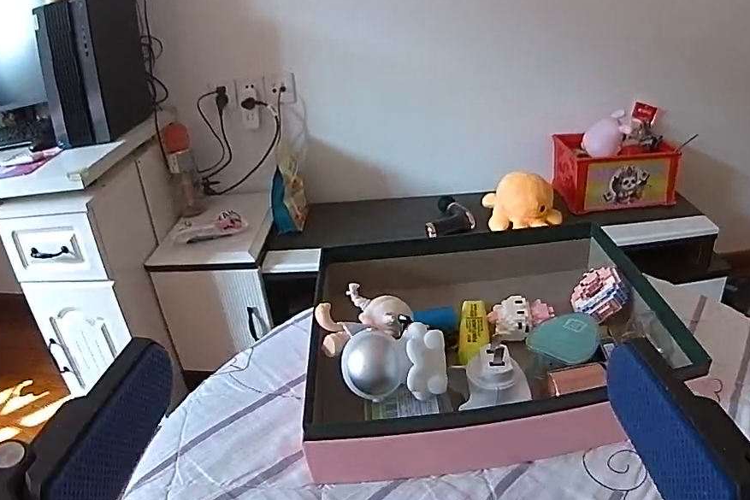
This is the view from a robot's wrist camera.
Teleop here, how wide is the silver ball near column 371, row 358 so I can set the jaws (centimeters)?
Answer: 4 centimeters.
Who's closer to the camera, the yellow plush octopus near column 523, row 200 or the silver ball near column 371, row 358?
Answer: The silver ball.
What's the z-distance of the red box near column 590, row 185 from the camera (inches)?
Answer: 52 inches.
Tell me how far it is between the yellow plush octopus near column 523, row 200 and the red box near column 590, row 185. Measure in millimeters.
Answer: 222 millimeters.
